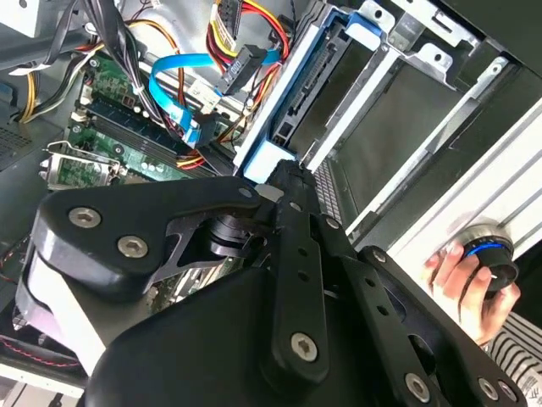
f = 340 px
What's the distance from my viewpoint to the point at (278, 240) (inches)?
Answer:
3.7 inches.
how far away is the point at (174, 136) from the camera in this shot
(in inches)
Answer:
11.5 inches.
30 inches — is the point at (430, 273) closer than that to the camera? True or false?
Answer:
True.
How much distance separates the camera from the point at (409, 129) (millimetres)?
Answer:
235 millimetres.
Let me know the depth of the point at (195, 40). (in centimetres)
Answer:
30.5 centimetres.
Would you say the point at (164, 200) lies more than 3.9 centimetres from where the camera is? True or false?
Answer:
True.
